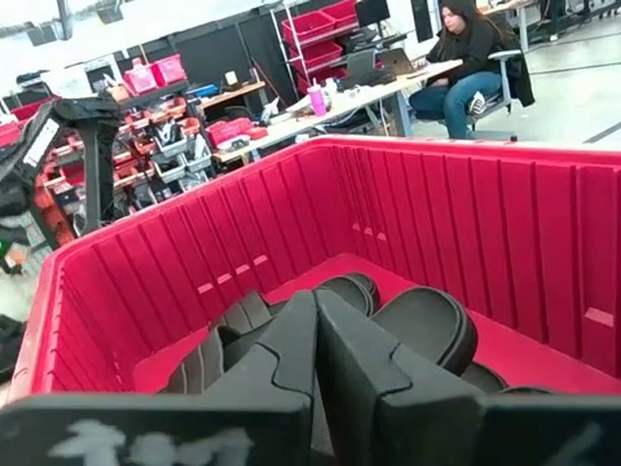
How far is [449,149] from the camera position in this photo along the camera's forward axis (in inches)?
16.58

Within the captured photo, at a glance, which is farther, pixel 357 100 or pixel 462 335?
pixel 357 100

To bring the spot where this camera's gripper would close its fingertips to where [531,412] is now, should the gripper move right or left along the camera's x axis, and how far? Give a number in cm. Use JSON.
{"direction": "right", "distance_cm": 1.8}

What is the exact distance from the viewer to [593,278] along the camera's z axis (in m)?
0.344

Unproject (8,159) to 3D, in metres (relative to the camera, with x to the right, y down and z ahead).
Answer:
(-0.457, -0.111, 0.588)

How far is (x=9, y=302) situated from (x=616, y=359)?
13.136 ft

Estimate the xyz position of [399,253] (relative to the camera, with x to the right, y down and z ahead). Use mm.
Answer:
(115, 26, 563)

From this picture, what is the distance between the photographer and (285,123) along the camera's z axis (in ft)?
8.809

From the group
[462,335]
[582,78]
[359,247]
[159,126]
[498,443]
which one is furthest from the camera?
[582,78]

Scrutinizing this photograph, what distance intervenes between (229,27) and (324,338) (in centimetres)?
507.2

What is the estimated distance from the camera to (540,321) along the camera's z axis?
40.5 centimetres

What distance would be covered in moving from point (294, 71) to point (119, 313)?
15.780 ft

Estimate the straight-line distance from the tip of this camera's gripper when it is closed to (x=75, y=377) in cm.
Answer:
29.1

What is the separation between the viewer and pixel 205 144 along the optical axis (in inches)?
91.21

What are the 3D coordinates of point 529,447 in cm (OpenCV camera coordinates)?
(1.8, 1.8, 3.7)

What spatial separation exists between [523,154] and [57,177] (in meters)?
2.480

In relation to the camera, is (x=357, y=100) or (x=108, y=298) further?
(x=357, y=100)

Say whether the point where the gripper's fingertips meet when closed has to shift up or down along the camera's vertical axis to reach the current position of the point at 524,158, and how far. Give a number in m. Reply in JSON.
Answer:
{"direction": "up", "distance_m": 0.080}

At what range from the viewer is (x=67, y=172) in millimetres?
2211

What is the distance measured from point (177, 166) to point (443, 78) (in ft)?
6.672

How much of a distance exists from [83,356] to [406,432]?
1.298ft

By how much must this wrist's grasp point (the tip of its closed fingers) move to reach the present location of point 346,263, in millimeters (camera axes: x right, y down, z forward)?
(53, 28, 548)

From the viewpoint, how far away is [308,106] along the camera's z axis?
2813 mm

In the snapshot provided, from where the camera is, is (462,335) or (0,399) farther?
(0,399)

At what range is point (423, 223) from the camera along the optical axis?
0.494m

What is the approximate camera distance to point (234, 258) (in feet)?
2.009

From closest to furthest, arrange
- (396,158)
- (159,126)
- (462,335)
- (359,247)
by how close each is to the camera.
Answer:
(462,335)
(396,158)
(359,247)
(159,126)
